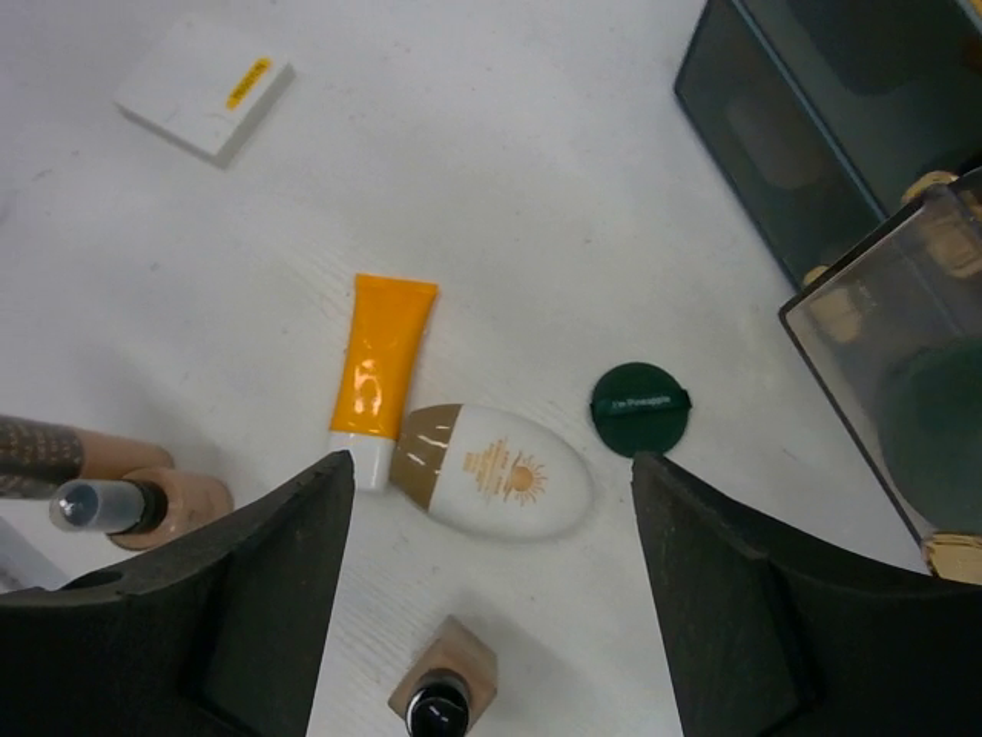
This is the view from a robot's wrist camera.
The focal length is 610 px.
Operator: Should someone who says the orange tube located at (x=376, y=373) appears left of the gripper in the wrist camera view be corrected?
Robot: no
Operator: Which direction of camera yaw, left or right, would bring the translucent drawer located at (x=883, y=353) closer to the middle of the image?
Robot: right
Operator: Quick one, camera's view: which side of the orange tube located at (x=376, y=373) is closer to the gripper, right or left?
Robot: right
